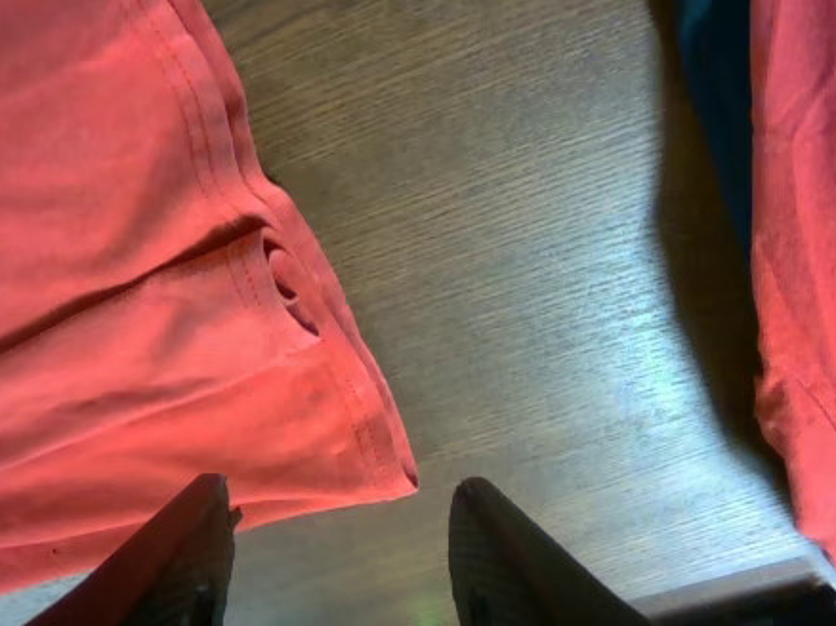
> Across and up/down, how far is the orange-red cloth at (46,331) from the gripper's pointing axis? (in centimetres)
It's 11.8 centimetres to the left and 4.9 centimetres down.
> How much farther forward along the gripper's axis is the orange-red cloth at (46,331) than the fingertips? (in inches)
Around 5.6 inches to go.
